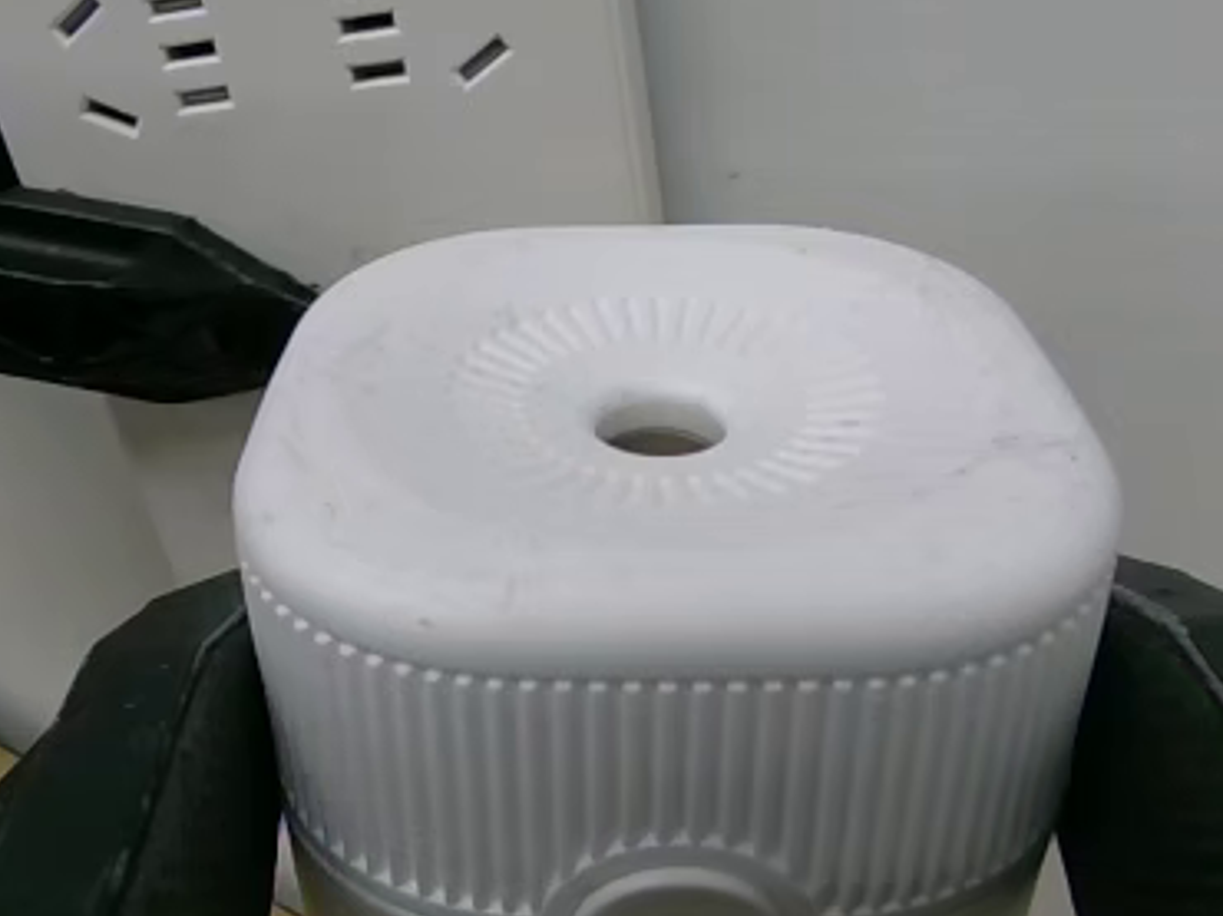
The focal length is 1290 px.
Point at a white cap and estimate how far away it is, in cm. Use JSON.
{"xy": [679, 557], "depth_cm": 7.2}
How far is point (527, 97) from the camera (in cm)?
17.4
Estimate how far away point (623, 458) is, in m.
0.08
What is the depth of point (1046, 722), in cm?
7.6
